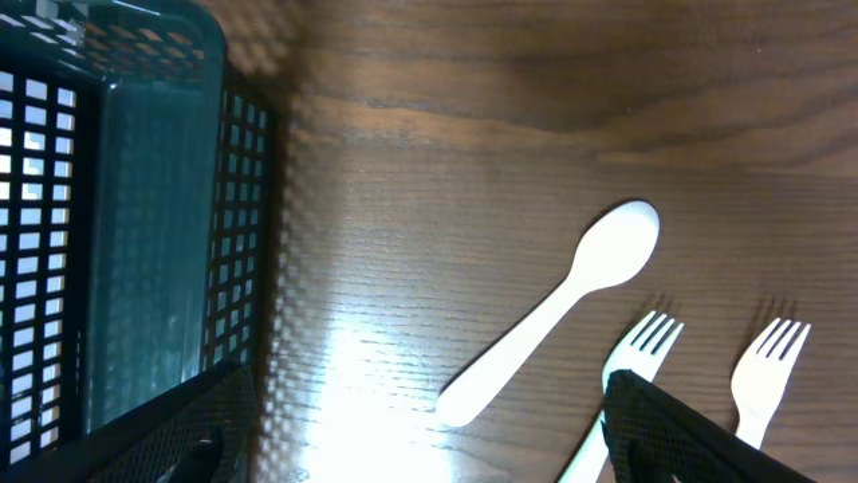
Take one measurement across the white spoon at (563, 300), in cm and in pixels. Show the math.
Actual span ≈ 16.2 cm
Edges: (443, 421), (653, 211)
Apparent span = √((653 - 443)² + (421 - 211)²) = 297 px
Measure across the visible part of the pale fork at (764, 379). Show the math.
Actual span ≈ 2.6 cm
Edges: (737, 368), (785, 388)
Apparent span = √((785 - 737)² + (388 - 368)²) = 52 px
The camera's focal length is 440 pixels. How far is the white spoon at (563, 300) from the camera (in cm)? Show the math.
Depth = focal length · actual span / apparent span = 440 · 16.2 / 297 = 24.0 cm
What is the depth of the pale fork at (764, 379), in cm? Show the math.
Depth = focal length · actual span / apparent span = 440 · 2.6 / 52 = 22.0 cm
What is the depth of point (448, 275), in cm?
23.9
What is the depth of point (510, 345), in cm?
23.9
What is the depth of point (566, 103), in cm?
22.8
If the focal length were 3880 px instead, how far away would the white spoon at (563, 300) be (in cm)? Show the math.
Depth = focal length · actual span / apparent span = 3880 · 16.2 / 297 = 211.6 cm
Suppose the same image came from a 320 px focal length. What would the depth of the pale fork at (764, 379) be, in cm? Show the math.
Depth = focal length · actual span / apparent span = 320 · 2.6 / 52 = 16.0 cm
